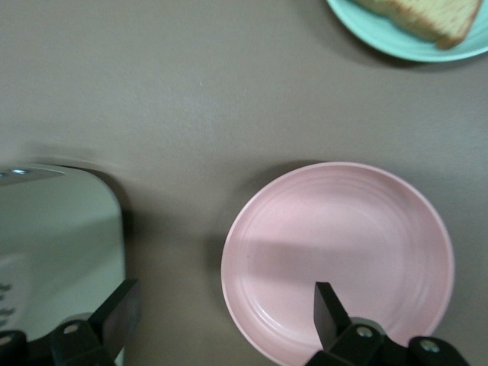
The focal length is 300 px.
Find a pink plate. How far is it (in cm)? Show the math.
Position in the image: (346, 225)
Endpoints: (222, 281), (448, 237)
Size in the image = sqrt((448 - 222)**2 + (281 - 237)**2) = 230 px
Actual size ~ 20.3 cm
Depth = focal length * actual size / size in the image = 300 * 20.3 / 230 = 26.5 cm
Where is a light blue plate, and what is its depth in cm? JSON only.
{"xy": [374, 28], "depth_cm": 23.8}
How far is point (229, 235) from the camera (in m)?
0.26
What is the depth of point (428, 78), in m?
0.25
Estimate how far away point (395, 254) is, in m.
0.28
